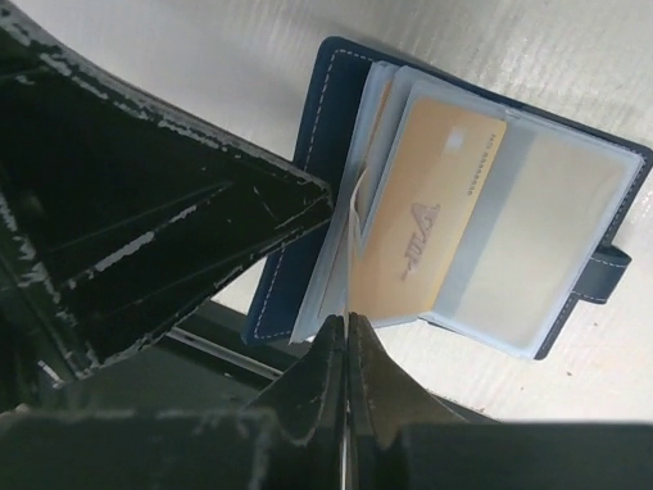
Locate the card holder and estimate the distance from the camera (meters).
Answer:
(318, 121), 0.158 meters

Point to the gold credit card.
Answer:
(434, 198)

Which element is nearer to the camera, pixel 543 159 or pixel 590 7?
pixel 590 7

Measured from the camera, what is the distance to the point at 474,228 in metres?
0.22

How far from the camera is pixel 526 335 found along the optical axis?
23.3 centimetres

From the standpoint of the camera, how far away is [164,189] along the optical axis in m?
0.12

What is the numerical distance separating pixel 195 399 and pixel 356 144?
0.600ft

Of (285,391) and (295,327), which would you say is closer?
(285,391)

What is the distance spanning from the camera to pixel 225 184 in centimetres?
13.2

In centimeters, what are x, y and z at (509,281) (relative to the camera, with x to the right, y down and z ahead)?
(8.4, 1.6, 22.6)

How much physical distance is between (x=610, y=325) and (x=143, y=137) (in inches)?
8.48

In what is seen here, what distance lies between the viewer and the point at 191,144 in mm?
122

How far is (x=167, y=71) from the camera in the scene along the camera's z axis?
21.9cm

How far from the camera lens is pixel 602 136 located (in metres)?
0.20

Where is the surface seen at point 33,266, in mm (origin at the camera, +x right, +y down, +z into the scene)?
(-55, 4, 99)

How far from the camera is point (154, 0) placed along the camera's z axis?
20.9cm

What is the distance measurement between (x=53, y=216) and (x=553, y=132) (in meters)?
0.18

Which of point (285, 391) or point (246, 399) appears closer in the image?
point (285, 391)

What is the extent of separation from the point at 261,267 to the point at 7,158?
0.511 ft
